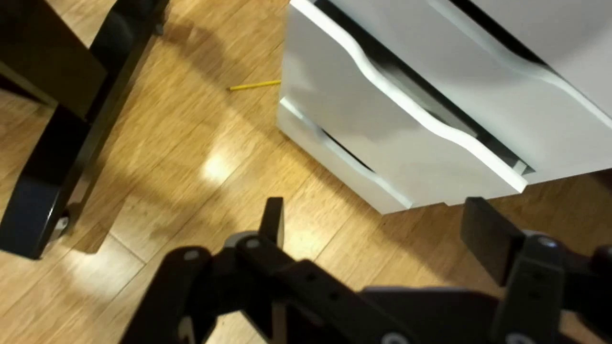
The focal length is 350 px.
**Question:** distance between the surface at x=45, y=88 and the surface at x=137, y=229?
**Answer:** 348mm.

**Question:** What is the distance between the camera and the yellow pencil? Don't guess: give "null" if it isn't shown.
**Answer:** 854mm.

**Question:** What is the Euclidean distance between the surface at x=507, y=110 and the surface at x=127, y=31?
**Answer:** 680mm.

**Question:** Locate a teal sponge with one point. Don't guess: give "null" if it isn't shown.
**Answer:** null

